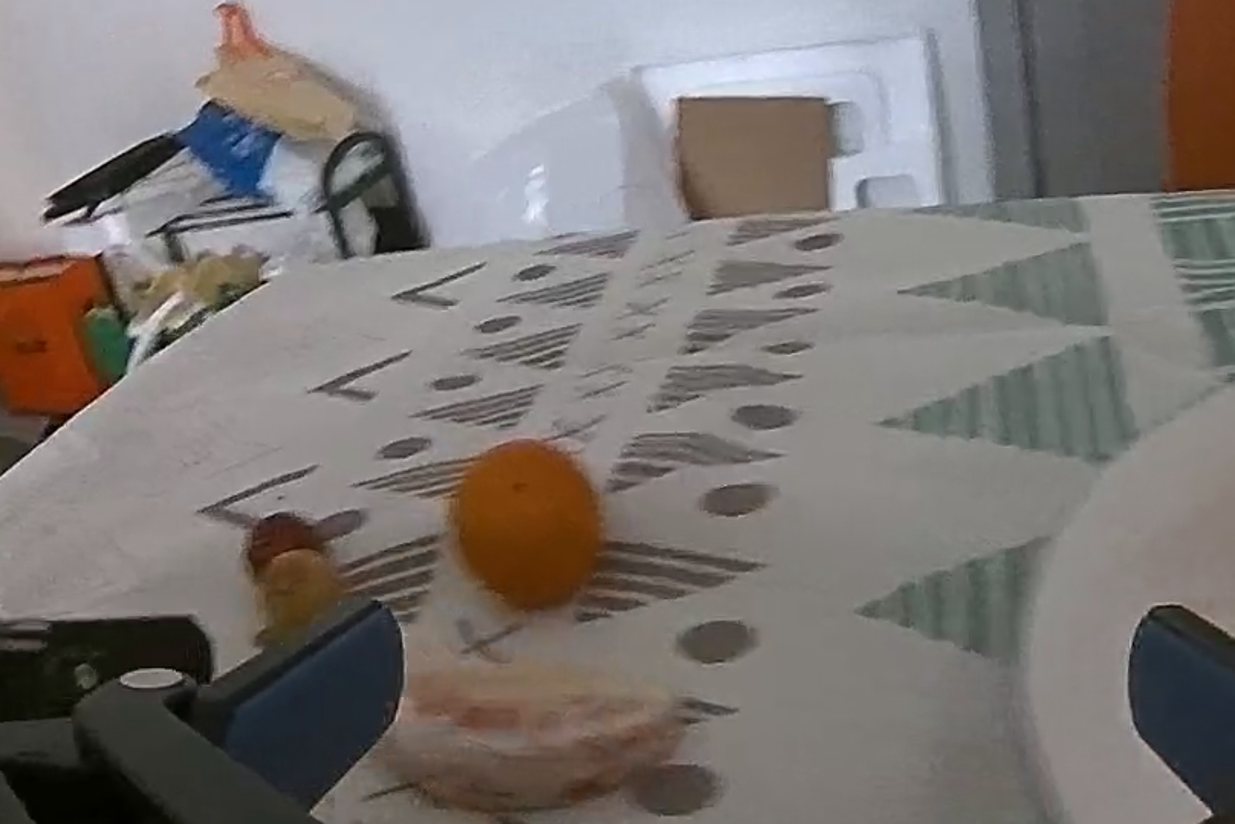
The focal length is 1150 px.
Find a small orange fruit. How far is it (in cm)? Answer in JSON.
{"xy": [526, 511], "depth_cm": 28.4}
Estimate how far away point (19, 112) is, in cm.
211.6
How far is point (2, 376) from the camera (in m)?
2.269
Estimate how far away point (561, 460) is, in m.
0.296
